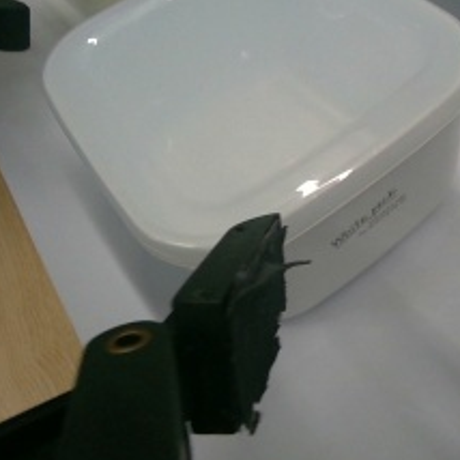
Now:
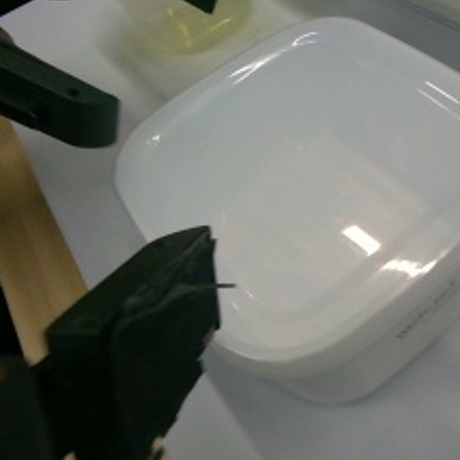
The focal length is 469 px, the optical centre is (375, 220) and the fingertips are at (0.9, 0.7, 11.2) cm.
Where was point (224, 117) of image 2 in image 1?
[160, 28]
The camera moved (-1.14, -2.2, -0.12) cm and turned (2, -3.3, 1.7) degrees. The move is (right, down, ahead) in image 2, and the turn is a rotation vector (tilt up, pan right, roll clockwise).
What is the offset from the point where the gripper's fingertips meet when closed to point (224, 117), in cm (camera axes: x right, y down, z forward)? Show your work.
Match in image 1: (160, 28)
Lens distortion: small
With the camera's turn undone = (160, 28) rotated by (-2, 3.3, -1.7) degrees = (189, 57)
Disparity in y = 57 - 117 = -60 px
Pixels from centre = 57 - 220 = -163 px
Depth = (focal length × move down - pixels from centre × move ahead) / disparity = (469 × (-2.2) - (-163) × (-0.12)) / (-60) = (-1031.8 - 19.56) / (-60) = -1051.36 / (-60) = 17.5 cm
Right of the camera = (x - centre x) × depth / focal length = (224 - 375) × 17.5 / 469 = -5.6 cm
Down from the camera = (y - centre y) × depth / focal length = (117 - 220) × 17.5 / 469 = -3.8 cm
Offset = (right, down, depth) - fingertips = (-5.6, -3.8, 17.5) - (0.9, 0.7, 11.2) = (-6.5, -4.5, 6.3) cm
If I closed now, would that point be between the fingertips? no
